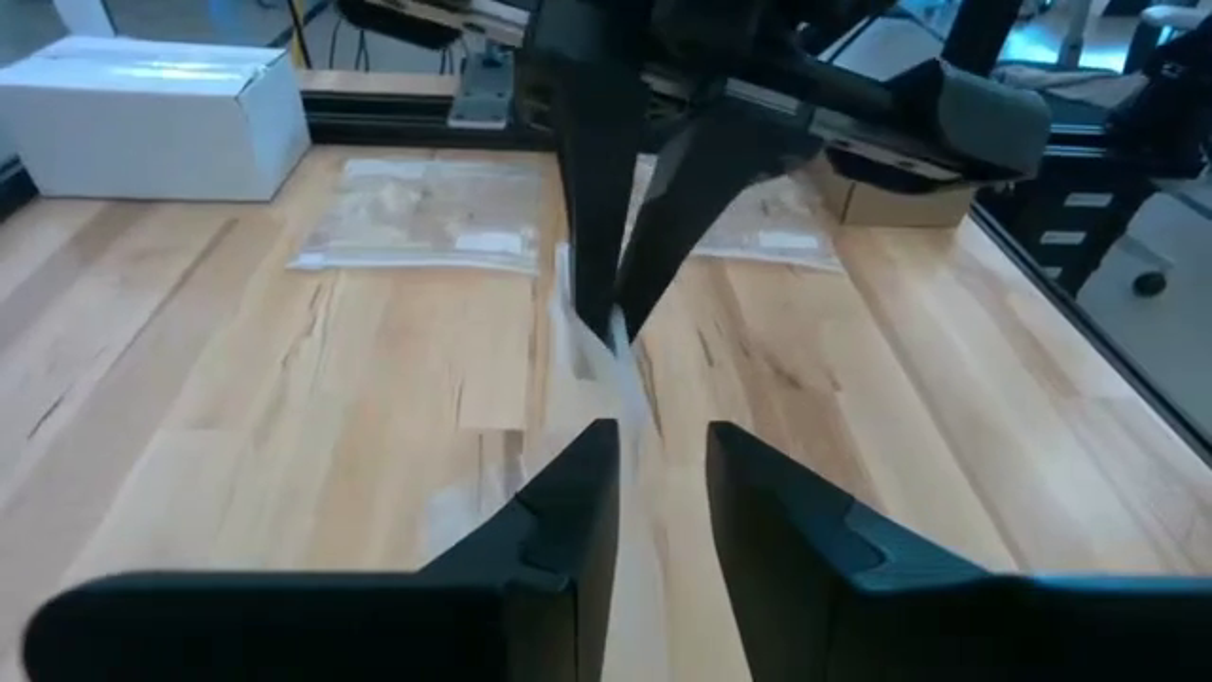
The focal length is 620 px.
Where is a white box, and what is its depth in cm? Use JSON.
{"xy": [141, 120], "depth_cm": 40.2}
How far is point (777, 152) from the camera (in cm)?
14.6
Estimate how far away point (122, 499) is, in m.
0.264
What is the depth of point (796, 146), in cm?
14.5
